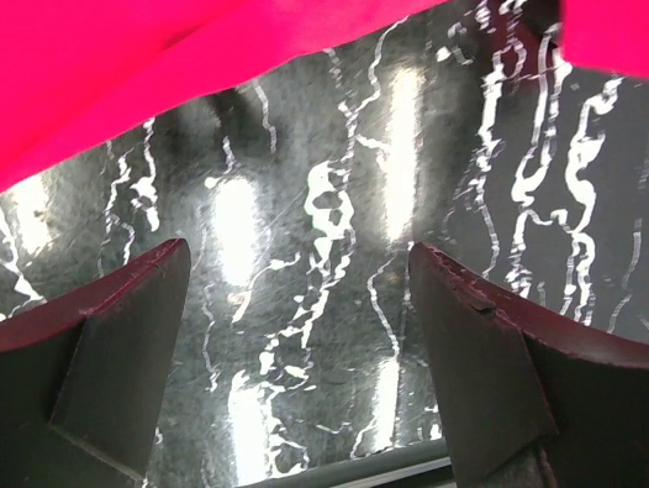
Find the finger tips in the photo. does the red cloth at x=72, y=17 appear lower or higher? higher
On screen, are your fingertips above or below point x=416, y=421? above
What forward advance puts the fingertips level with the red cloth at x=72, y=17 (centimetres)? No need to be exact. 10 cm
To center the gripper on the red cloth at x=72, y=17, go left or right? left
